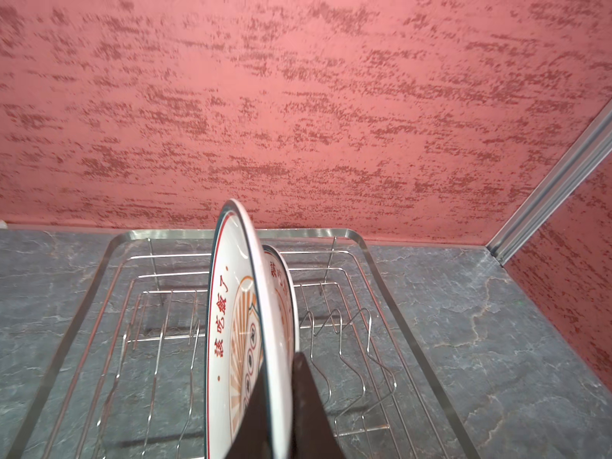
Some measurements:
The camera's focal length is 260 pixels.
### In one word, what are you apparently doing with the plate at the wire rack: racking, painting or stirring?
Racking

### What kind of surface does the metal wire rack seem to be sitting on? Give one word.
Countertop

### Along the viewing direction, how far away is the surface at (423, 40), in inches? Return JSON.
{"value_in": 13.0}

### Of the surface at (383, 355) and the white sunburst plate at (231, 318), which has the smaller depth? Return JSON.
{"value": "white sunburst plate at (231, 318)"}

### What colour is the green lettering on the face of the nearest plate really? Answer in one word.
Red

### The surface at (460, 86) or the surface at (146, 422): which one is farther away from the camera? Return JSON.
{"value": "surface at (460, 86)"}

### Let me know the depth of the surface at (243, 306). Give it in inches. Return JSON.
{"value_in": 6.5}

